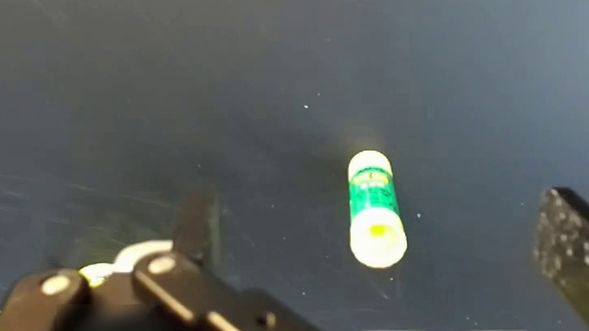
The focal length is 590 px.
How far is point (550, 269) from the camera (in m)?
0.153
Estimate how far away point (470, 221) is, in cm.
44.8
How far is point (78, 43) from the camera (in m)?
0.435
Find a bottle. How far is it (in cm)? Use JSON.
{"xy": [373, 202], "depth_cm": 34.8}
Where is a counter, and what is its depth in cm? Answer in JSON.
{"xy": [202, 9], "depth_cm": 41.7}
